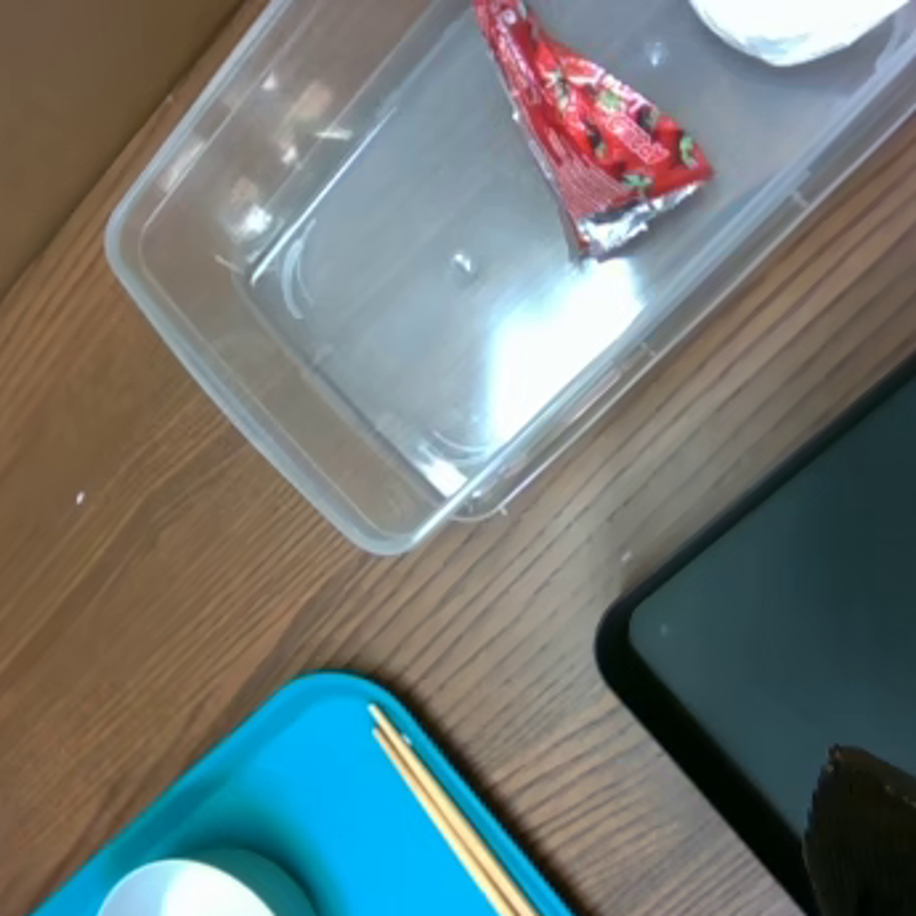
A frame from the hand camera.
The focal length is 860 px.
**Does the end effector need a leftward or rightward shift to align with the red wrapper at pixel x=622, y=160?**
Going by the photo, right.

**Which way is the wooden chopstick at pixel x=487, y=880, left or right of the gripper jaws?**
That's right.

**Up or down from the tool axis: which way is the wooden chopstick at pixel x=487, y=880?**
It's down in the gripper's frame.

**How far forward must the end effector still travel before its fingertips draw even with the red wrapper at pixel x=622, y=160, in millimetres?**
The red wrapper at pixel x=622, y=160 is 312 millimetres ahead.

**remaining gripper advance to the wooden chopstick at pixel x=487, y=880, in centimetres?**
21.5 centimetres forward.

